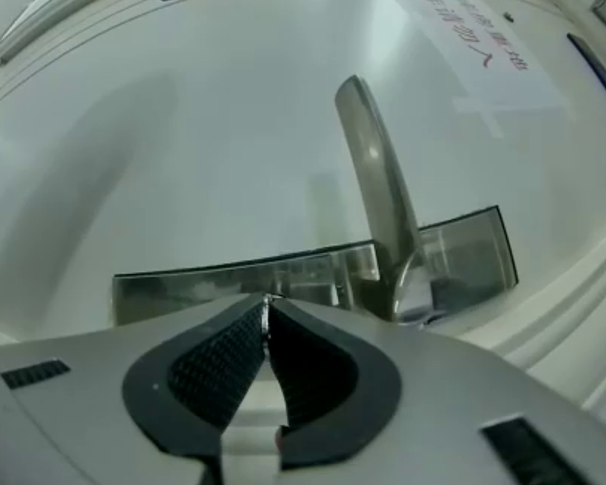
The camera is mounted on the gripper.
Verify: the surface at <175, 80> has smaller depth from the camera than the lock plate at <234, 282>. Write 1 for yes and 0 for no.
0

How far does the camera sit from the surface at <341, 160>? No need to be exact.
The camera is 7 in from the surface at <341, 160>.

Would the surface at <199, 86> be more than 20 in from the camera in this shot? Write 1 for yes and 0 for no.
0

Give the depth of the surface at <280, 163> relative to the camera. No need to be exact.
It's 7 in away.

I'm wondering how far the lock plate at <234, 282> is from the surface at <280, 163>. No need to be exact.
It comes to 4 in.

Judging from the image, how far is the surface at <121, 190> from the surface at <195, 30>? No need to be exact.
Just about 9 in.

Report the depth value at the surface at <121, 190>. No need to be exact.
Looks like 7 in.

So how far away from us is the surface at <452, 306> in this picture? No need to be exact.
The camera is 6 in from the surface at <452, 306>.

